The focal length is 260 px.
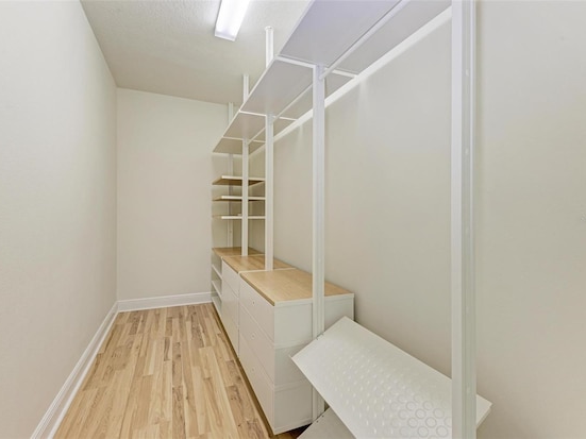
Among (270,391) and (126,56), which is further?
(126,56)

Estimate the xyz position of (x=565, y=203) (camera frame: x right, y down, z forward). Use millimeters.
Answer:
(794, -47, 820)

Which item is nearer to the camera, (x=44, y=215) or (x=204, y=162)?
(x=44, y=215)

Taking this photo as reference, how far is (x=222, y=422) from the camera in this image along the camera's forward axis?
1479mm

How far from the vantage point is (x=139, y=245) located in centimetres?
316

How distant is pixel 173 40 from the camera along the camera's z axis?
2.15 metres

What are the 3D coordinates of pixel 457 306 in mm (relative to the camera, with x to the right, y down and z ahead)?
(475, 255, 788)

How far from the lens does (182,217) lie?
11.1ft

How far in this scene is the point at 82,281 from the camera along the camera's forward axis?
1.82 m

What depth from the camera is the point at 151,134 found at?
3.20 m

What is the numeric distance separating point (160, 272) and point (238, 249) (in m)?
1.08

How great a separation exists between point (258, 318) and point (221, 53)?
235 cm

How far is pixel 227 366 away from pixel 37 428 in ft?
3.76

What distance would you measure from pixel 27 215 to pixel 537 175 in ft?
6.63

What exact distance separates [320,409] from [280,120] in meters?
2.17

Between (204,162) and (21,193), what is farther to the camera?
(204,162)

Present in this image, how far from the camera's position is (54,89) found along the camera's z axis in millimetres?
1363

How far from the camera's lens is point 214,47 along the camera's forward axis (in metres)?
2.26

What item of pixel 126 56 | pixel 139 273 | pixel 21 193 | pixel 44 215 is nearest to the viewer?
pixel 21 193

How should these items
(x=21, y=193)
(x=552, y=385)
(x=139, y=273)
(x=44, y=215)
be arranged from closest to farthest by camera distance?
(x=552, y=385) < (x=21, y=193) < (x=44, y=215) < (x=139, y=273)

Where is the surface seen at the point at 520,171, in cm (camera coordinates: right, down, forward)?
(75, -16, 91)

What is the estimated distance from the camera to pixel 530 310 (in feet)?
2.93

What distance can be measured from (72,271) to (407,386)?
6.74ft
